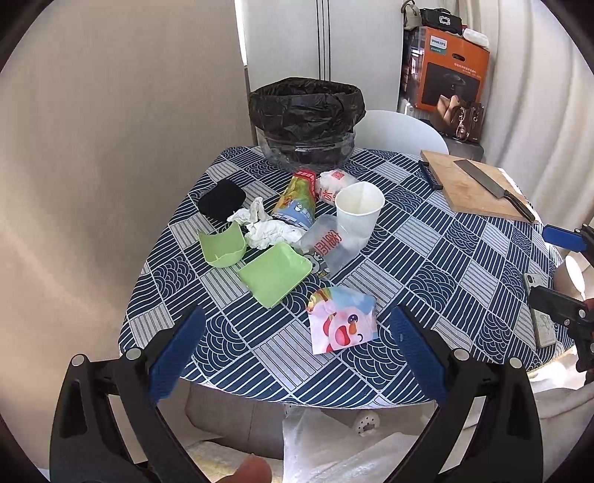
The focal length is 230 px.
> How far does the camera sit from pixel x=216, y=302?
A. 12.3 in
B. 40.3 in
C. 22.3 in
A.
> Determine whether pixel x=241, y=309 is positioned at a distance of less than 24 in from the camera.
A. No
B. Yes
B.
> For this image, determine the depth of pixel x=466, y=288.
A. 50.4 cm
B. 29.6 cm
B.
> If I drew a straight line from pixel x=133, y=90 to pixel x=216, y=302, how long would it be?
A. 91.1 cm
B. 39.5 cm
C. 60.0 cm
C.
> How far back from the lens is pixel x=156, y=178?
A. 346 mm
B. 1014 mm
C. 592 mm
C.
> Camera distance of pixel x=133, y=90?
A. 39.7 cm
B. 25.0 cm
A.
